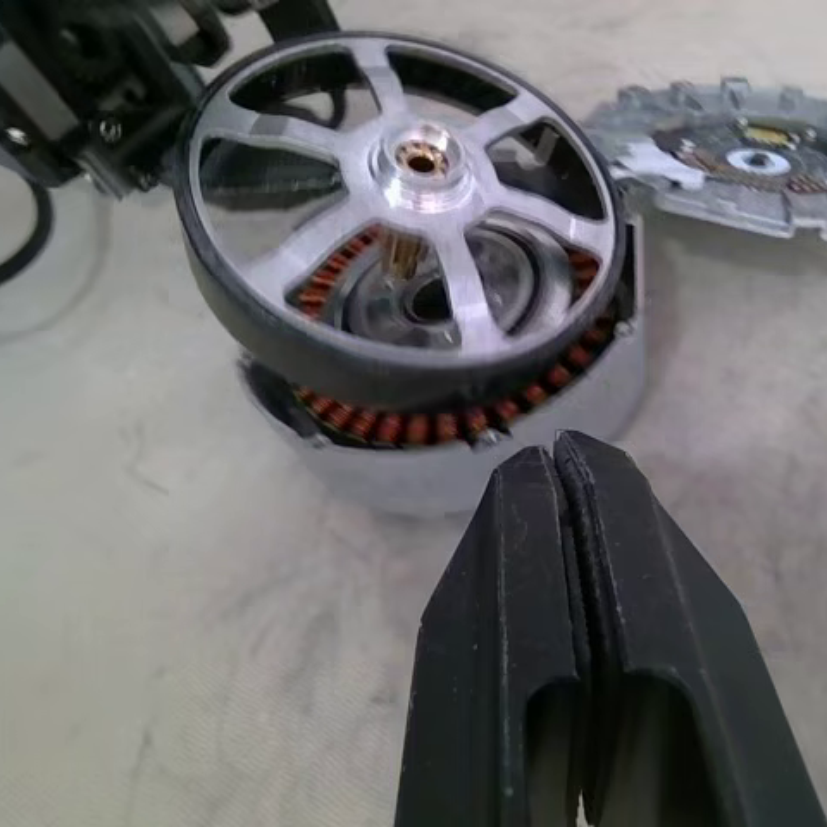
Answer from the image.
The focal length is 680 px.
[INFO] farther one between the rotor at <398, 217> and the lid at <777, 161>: the lid
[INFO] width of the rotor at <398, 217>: 8.3 centimetres
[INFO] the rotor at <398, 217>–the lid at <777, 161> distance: 10.6 centimetres
